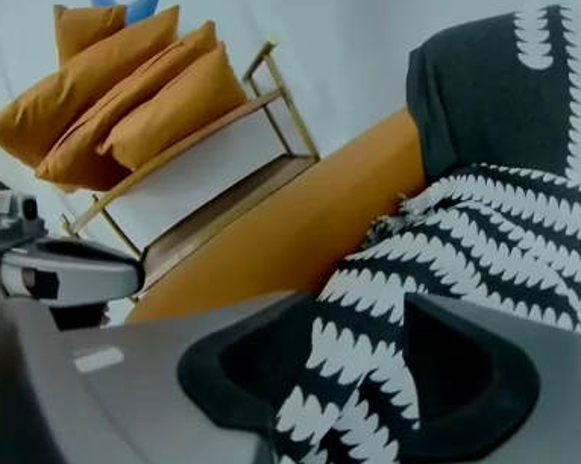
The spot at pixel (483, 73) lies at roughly 19cm from the camera.
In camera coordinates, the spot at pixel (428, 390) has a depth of 8cm.
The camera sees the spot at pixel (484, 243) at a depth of 22cm.
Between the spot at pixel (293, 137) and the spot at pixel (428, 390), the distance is 87cm.
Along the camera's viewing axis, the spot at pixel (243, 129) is 80cm out.
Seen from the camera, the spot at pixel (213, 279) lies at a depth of 28cm.
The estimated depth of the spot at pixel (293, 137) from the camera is 83cm.
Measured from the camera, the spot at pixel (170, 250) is 71cm away.
